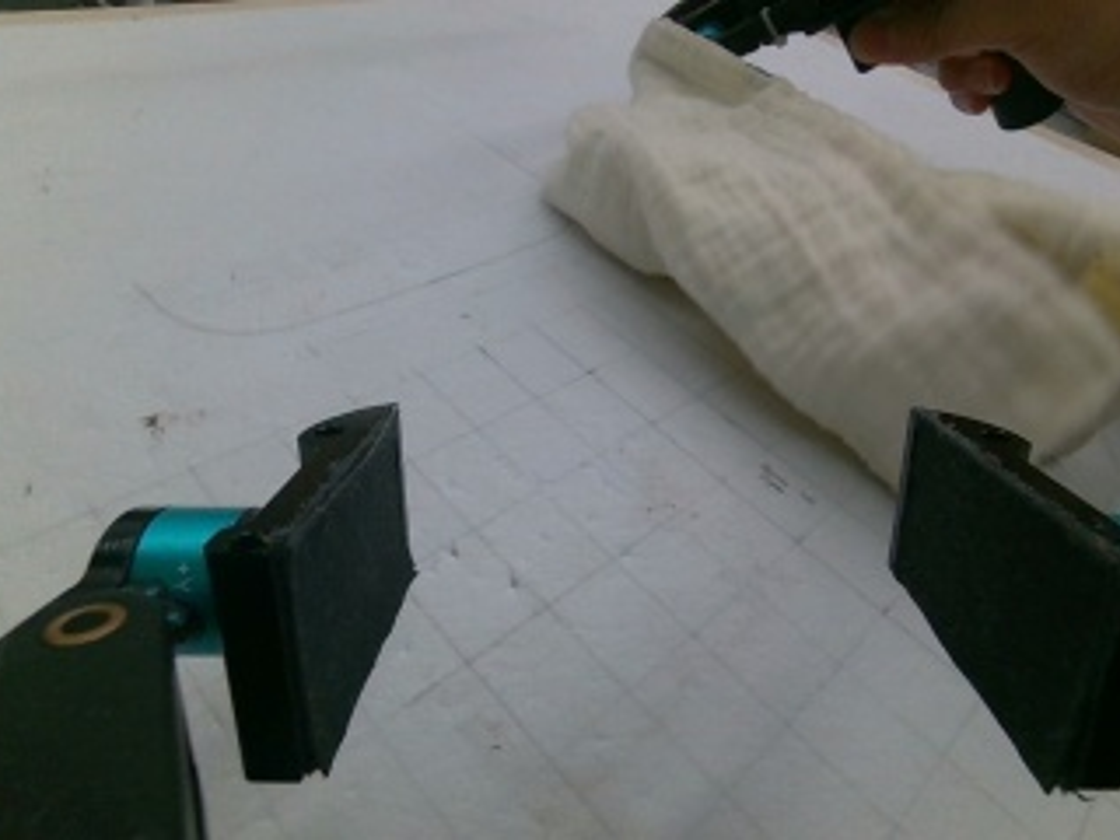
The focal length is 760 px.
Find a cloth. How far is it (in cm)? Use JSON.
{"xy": [852, 264], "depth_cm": 20.3}
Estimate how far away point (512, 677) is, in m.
0.142
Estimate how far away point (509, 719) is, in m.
0.136
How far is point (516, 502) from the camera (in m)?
0.172
